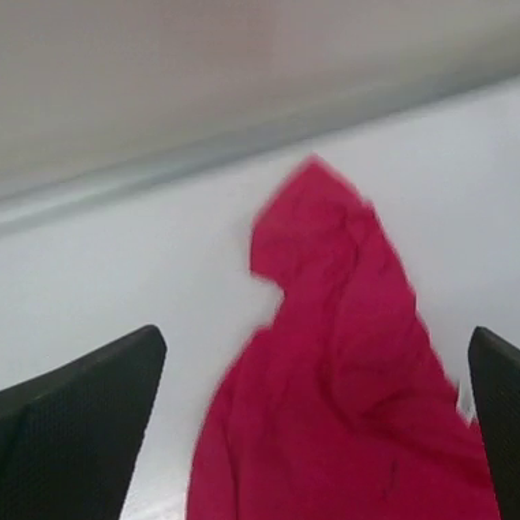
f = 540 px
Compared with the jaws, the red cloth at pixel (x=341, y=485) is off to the right.
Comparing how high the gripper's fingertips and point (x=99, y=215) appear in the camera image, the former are lower.
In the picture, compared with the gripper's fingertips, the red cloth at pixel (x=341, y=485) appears lower.
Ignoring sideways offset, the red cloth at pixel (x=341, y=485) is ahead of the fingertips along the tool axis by 6 cm.
